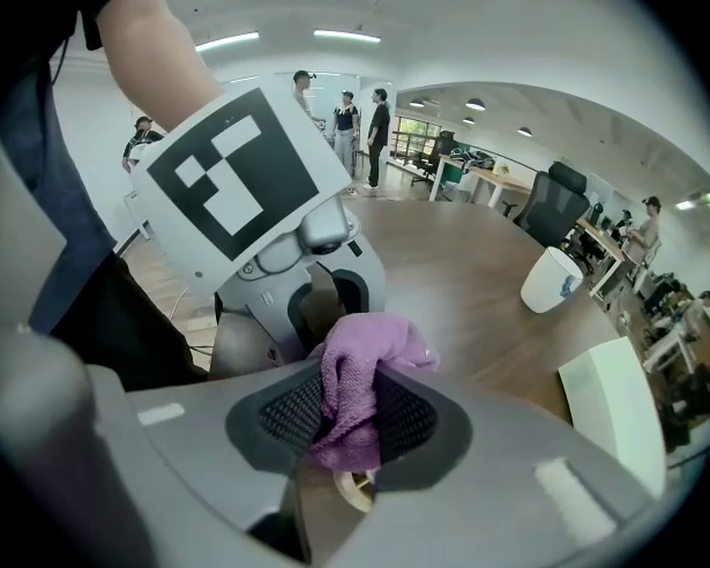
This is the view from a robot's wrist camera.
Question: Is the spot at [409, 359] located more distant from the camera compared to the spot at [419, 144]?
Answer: nope

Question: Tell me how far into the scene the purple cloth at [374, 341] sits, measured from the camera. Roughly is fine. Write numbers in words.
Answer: nine centimetres

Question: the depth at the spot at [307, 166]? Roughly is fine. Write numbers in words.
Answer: eight centimetres

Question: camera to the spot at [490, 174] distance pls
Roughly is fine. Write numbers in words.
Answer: one hundred thirty-six centimetres

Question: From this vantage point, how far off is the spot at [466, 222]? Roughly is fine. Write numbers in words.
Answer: forty-three centimetres

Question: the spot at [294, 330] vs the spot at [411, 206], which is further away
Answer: the spot at [411, 206]

